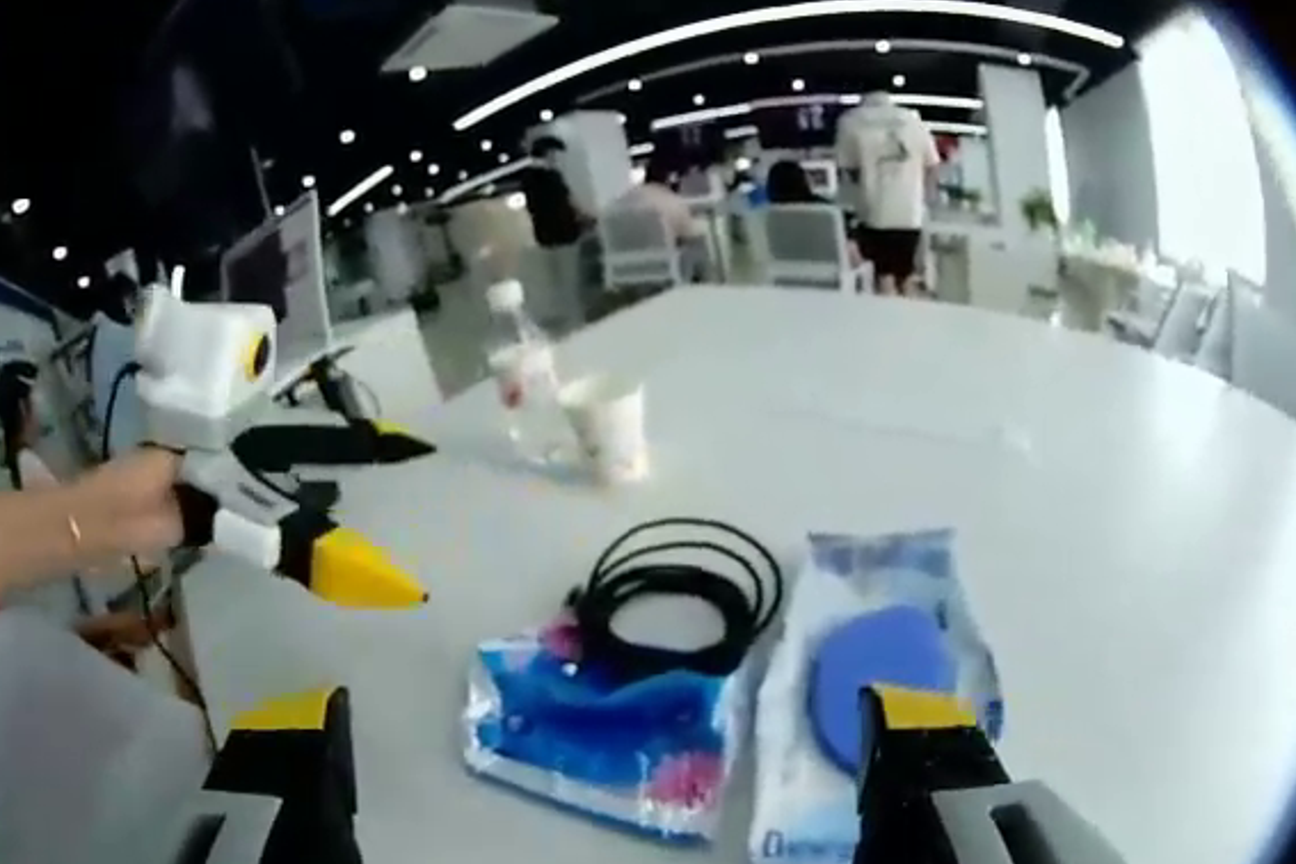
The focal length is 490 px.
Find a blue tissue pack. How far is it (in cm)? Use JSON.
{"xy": [858, 584], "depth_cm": 25.4}
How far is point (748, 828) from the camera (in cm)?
16.2
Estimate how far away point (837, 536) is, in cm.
27.6
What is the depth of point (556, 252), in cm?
338.1
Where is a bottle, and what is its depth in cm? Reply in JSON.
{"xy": [517, 353], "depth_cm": 41.5}
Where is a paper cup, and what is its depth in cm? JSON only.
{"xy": [604, 405], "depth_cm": 37.2}
